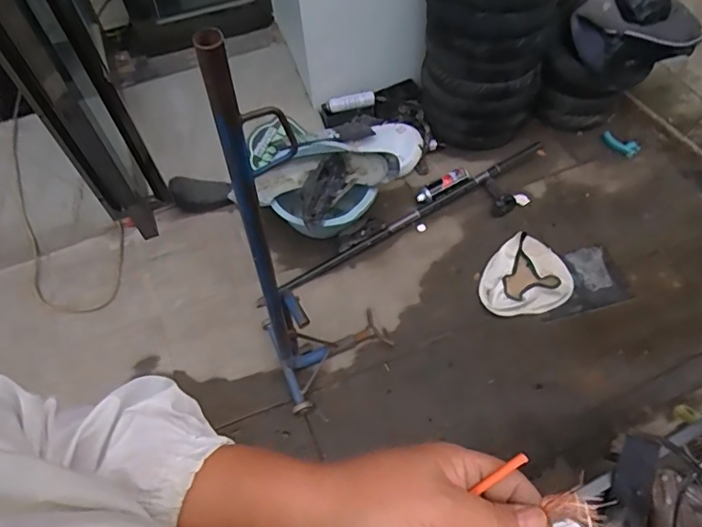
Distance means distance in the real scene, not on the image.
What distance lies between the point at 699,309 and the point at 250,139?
152.8cm

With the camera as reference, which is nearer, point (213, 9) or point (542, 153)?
point (542, 153)

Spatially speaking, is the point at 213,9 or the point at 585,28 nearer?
the point at 585,28

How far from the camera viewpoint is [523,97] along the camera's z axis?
1761mm

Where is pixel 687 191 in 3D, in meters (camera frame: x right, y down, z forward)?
(1.157, -0.247, 1.783)

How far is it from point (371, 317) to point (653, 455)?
101.4 cm

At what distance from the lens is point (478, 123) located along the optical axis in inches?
74.25

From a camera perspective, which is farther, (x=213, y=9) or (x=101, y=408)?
(x=213, y=9)

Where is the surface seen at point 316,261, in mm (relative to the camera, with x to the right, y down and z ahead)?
(-110, -7, 1669)

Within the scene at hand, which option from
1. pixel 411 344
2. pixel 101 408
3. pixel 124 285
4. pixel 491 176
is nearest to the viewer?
pixel 101 408

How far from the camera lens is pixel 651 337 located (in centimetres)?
149.0

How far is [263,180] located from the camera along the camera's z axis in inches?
63.59

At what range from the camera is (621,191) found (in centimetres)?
181.1

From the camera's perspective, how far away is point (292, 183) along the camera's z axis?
167.8 cm

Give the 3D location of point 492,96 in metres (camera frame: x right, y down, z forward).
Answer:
(0.480, -0.567, 1.765)

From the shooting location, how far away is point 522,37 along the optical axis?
157.6 centimetres

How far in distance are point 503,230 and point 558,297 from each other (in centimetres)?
31.0

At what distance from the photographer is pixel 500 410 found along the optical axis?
54.54 inches

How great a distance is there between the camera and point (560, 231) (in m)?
1.709

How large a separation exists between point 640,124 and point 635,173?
0.860 ft

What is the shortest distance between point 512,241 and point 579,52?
26.03 inches

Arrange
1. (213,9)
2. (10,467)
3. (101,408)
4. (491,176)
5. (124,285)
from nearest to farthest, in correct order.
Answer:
(10,467) < (101,408) < (124,285) < (491,176) < (213,9)

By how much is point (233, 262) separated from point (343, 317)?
41.3 cm
